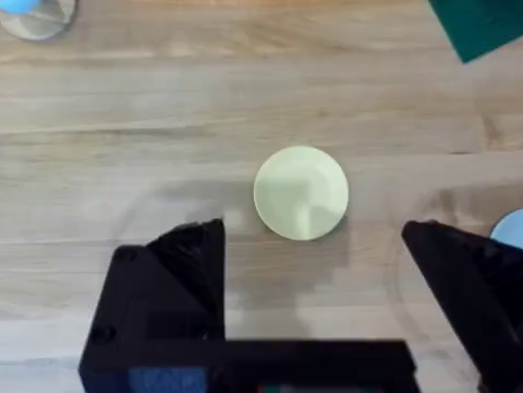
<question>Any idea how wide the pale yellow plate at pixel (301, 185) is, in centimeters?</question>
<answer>11.4</answer>
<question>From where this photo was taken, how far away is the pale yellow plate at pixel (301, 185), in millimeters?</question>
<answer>488</answer>
